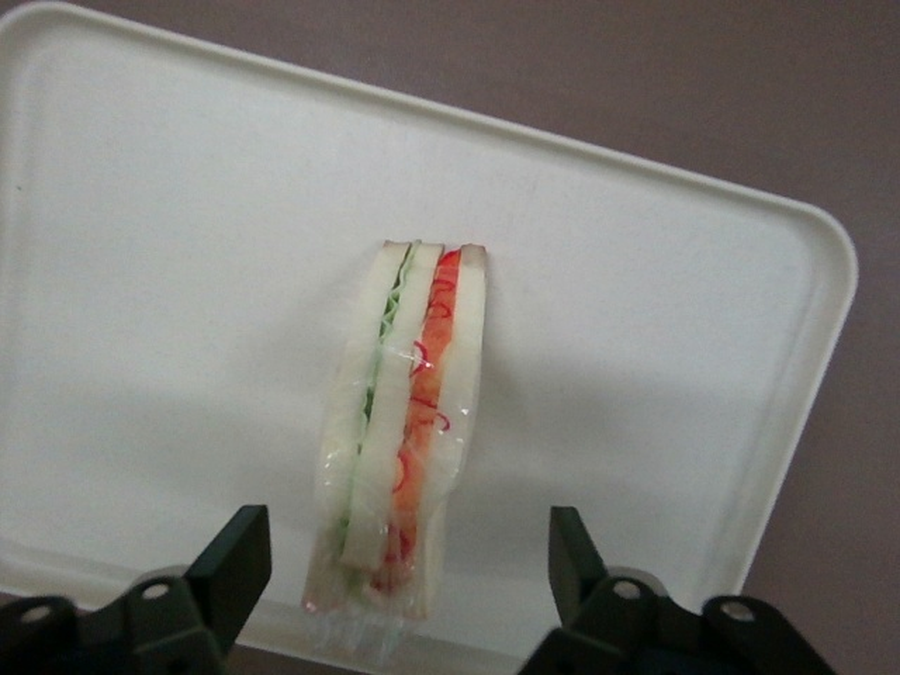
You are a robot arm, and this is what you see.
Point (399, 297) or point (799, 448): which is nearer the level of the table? point (799, 448)
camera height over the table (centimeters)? about 24.8 cm
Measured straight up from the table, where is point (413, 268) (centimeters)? about 2.2 cm
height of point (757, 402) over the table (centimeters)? about 0.0 cm
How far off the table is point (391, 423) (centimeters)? about 7.4 cm
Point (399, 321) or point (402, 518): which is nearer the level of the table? point (399, 321)
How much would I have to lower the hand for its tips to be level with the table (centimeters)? about 9.5 cm
